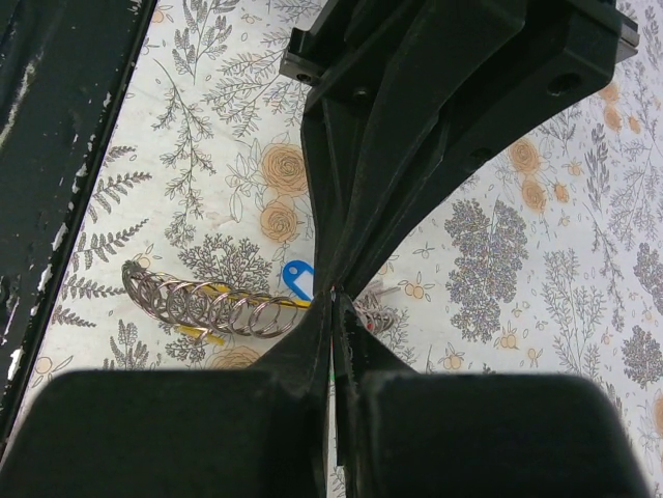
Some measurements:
The camera's distance to the blue tag at (x=297, y=278) is greater than its distance to the spot at (x=293, y=376) by 199 mm.
The camera's distance to the spot at (x=529, y=340) is greater than its distance to the spot at (x=445, y=55) by 240 mm.
The camera's distance to the spot at (x=320, y=153) is greater than its distance to the spot at (x=461, y=123) by 49 mm.
The photo places the spot at (x=116, y=59) at a depth of 259 mm.
In camera coordinates, the spot at (x=457, y=479) has a depth of 29 mm.
